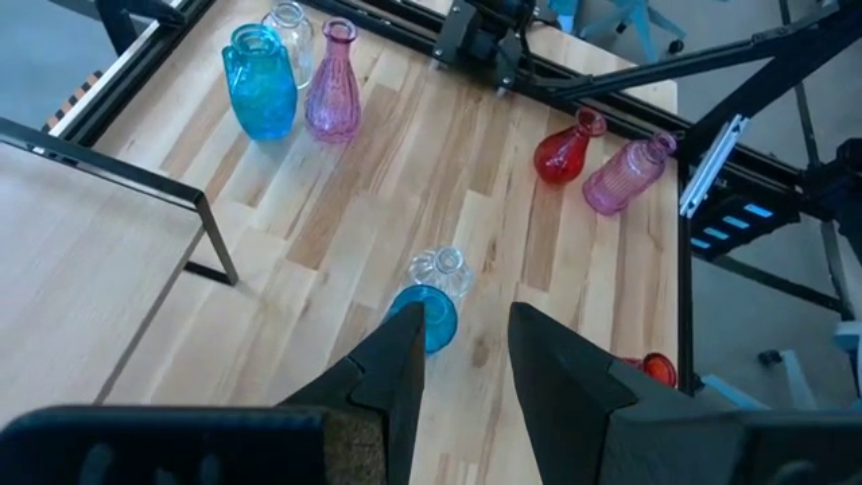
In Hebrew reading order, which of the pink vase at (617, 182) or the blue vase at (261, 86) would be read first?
the pink vase
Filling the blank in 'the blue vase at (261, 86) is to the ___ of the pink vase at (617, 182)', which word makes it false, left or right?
right
